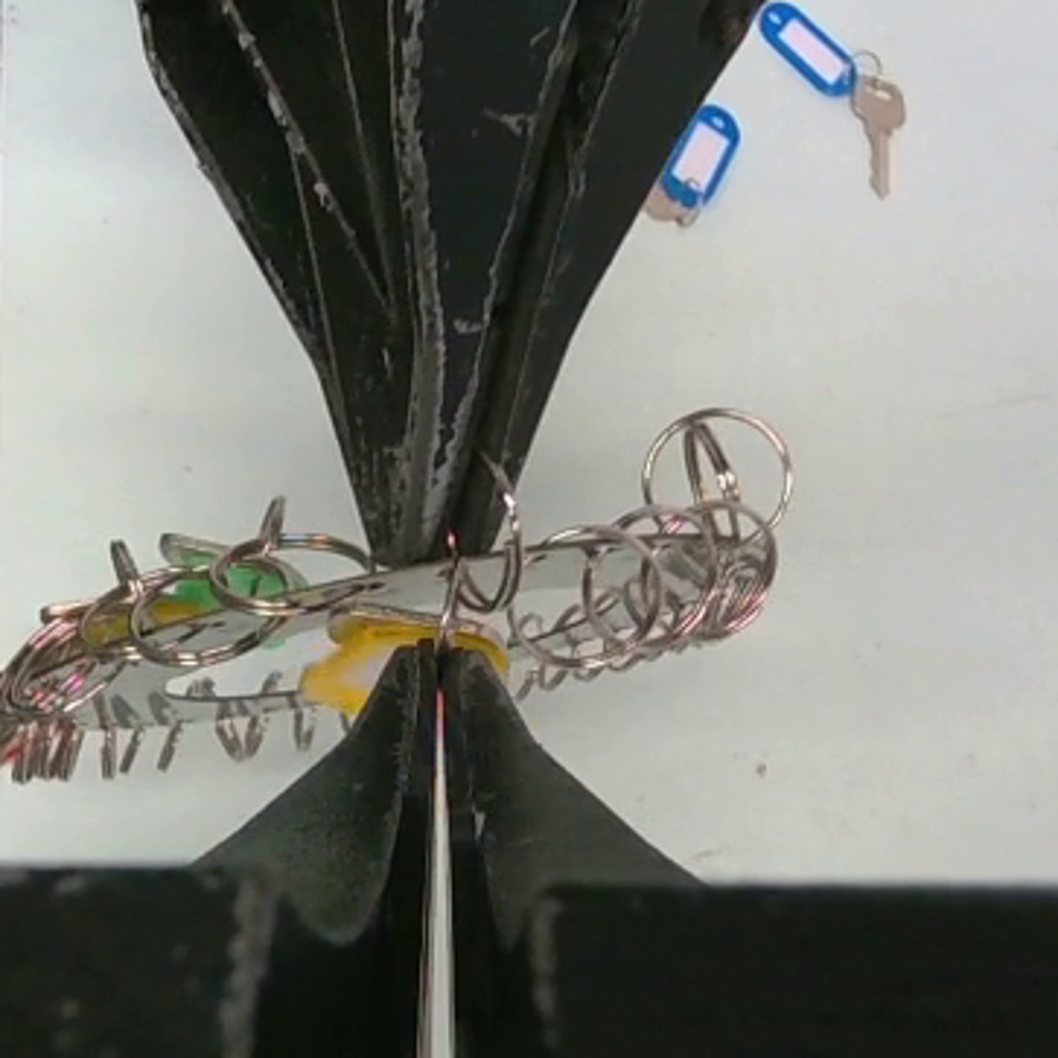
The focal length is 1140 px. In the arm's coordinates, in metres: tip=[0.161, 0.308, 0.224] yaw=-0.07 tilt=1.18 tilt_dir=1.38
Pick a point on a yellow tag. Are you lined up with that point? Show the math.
Yellow tag: pixel (336, 680)
Where the gripper would land if lowered vertically: (253, 776)
Offset right in the image ~ -0.011 m, ignoring height (the point only appears right of the landing spot because of the viewpoint)
Offset up in the image ~ 0.000 m
Image right, in the arm's axes = (cos(yaw), sin(yaw)) = (cos(-0.07), sin(-0.07)) = (0.998, -0.070)
Image up, in the arm's axes = (-sin(yaw), cos(yaw)) = (0.070, 0.998)
Move = offset right * image right + offset up * image up = -0.011 * (0.998, -0.070) + 0.000 * (0.070, 0.998) = (-0.011, 0.001) m
New position = tip + move = (0.161, 0.308) + (-0.011, 0.001) = (0.150, 0.309) m
Distance to move = sqrt((-0.011)**2 + 0.001**2) = 0.011 m
Lined up (within 0.02 m)? 0.011 < 0.02, so yes
